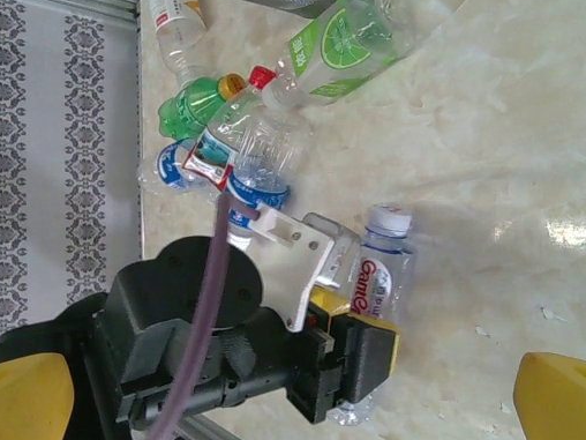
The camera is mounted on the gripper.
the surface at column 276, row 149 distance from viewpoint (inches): 18
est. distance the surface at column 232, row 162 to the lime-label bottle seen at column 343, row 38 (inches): 8
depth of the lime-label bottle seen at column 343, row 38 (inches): 14
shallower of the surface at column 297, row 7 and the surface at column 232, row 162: surface at column 297, row 7
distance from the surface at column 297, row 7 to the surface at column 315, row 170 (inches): 6
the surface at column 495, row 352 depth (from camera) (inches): 13
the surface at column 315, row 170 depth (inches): 18
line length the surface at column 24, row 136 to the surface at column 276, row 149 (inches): 21
